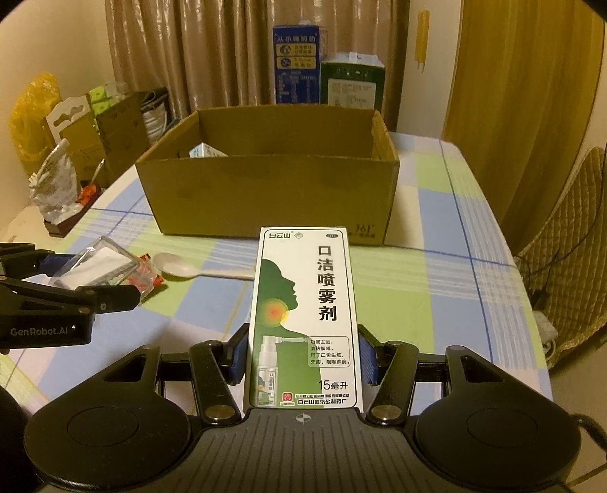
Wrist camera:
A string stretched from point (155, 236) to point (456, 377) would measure 435 millimetres.
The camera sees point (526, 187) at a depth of 668 millimetres.
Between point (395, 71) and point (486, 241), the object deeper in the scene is point (395, 71).
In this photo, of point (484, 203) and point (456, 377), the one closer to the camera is point (456, 377).
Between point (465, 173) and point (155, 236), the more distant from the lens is point (465, 173).
